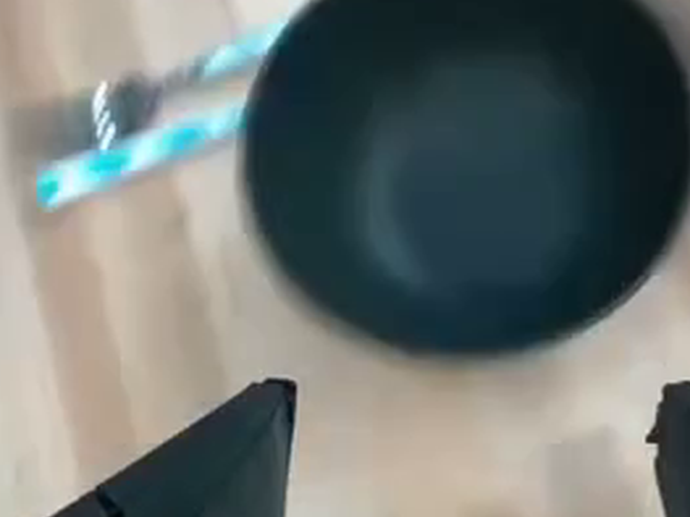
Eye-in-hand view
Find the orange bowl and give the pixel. no orange bowl visible
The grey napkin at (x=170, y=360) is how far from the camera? not in this picture
How far apart, point to point, are the spot at pixel (x=523, y=98) and the spot at pixel (x=436, y=161)? 1.6 inches
Where along the depth axis is the bowl at (x=468, y=145), counting from the camera? 12.9 inches
Quick check: how far is the spot at pixel (x=578, y=263) from the spot at pixel (x=452, y=119)? 2.9 inches
